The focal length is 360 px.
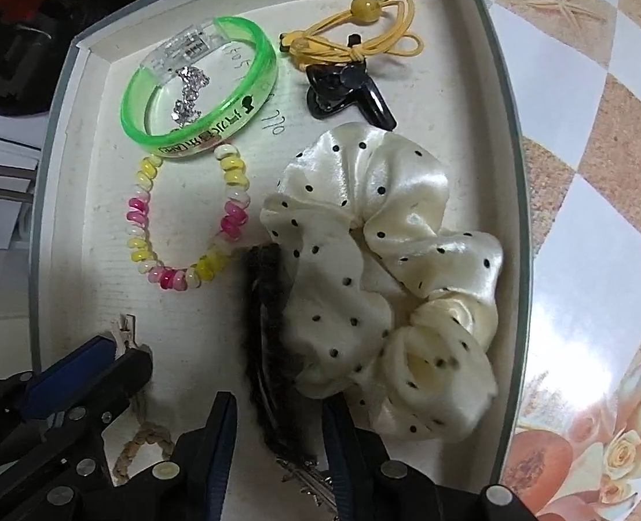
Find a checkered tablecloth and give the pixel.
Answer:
(634, 208)

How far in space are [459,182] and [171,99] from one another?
0.128m

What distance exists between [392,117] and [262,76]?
50mm

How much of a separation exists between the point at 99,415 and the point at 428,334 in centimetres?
12.2

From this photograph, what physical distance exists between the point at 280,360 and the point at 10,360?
616mm

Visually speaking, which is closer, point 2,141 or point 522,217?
point 522,217

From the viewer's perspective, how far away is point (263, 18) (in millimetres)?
141

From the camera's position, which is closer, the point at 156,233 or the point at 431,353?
the point at 431,353

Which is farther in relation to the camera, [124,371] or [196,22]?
[196,22]

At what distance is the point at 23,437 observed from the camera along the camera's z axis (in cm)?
8.9

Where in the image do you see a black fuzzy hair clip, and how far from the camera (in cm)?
[267, 324], 12.0 cm

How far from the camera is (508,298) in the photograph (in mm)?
102

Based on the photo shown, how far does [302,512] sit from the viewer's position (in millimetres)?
119

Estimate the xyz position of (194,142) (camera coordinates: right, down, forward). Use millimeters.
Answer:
(-47, -47, 126)

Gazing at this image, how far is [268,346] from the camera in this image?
0.117m

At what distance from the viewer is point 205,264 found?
5.19 inches

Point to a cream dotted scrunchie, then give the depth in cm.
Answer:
(380, 266), 10.4 cm

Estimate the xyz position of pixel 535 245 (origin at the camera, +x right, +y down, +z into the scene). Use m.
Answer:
(0.077, -0.008, 0.111)

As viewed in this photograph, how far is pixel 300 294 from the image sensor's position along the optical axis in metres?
0.107

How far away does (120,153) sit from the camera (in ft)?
0.511

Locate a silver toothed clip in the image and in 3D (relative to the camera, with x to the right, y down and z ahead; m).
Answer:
(310, 484), at (-0.002, 0.083, 0.114)
